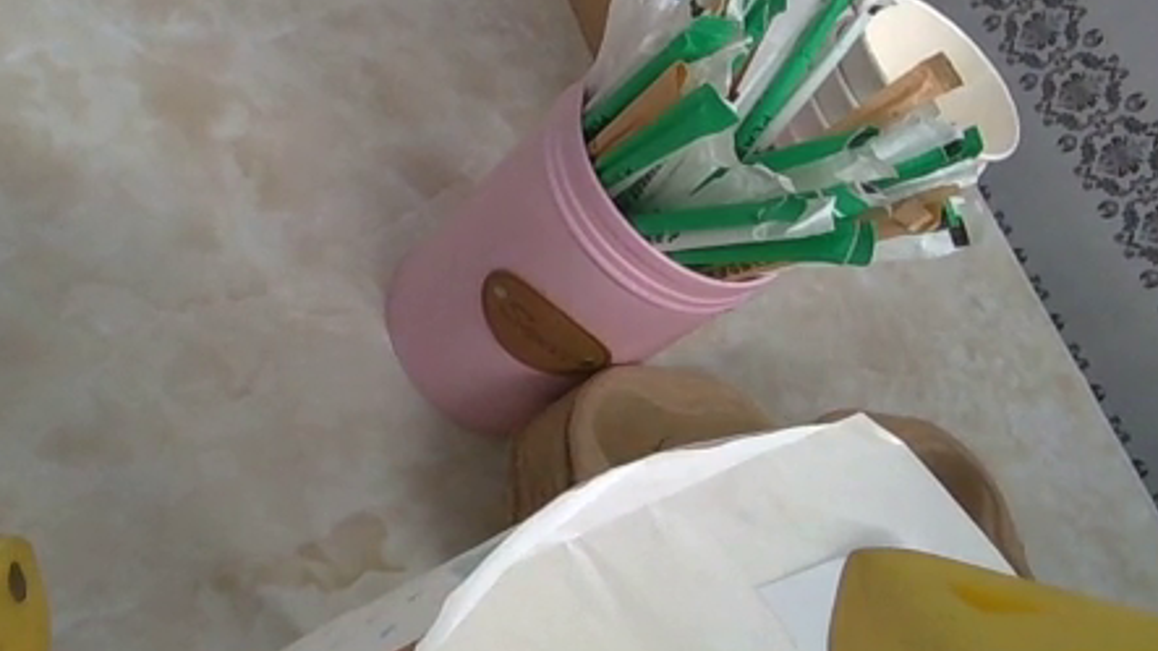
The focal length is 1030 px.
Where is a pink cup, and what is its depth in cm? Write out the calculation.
Pixel: (534, 288)
Edge pixels: (466, 205), (626, 363)
Size in pixels = sqrt((626 - 466)^2 + (363 - 205)^2) = 225 px
Physical size ≈ 8.9 cm
Distance from the camera = focal length * physical size / size in pixels = 1030 * 8.9 / 225 = 40.7 cm
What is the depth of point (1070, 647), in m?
0.071
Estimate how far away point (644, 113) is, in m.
0.315
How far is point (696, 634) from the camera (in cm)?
22.9
